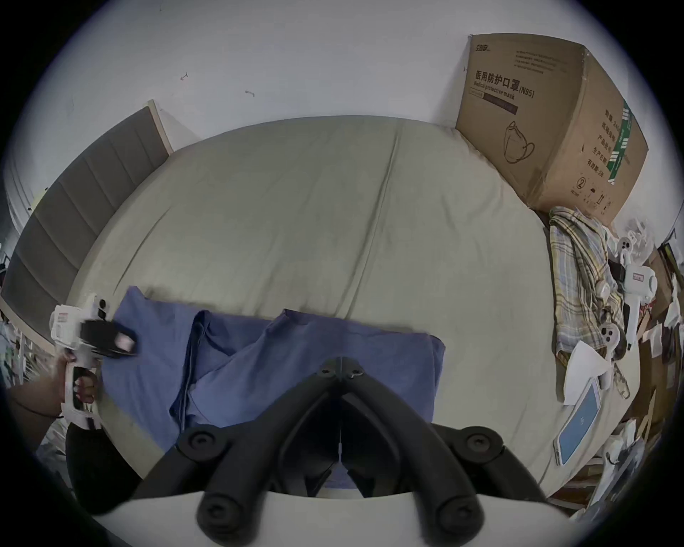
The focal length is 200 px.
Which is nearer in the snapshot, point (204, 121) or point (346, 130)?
point (346, 130)

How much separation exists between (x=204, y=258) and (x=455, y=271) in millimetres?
371

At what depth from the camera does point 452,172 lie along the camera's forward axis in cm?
39.8

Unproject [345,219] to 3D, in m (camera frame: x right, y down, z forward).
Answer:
(0.005, -0.084, 0.302)

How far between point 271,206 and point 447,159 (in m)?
0.46

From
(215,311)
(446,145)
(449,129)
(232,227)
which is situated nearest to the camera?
(215,311)

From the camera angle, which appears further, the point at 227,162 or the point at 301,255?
the point at 227,162

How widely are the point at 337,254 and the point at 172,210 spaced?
44.0 cm

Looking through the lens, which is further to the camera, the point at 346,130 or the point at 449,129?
the point at 449,129

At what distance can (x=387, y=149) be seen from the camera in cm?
45.7

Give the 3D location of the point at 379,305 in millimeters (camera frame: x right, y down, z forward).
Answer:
(43, 36, 223)

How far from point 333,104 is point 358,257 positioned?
809 mm

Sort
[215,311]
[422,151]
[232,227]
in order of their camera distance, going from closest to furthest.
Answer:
[215,311] → [232,227] → [422,151]

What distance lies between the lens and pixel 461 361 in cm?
18.2

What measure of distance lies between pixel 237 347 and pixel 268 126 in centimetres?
85.1

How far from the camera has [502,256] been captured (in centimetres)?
25.9

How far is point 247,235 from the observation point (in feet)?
0.95

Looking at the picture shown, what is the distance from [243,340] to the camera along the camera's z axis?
19.8cm

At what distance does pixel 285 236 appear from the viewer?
0.937 feet

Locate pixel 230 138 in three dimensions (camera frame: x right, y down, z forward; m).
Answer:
(-0.465, -0.562, 0.633)

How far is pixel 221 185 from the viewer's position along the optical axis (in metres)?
0.39

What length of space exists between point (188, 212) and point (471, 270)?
1.778ft

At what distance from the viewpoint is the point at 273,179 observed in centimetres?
38.2
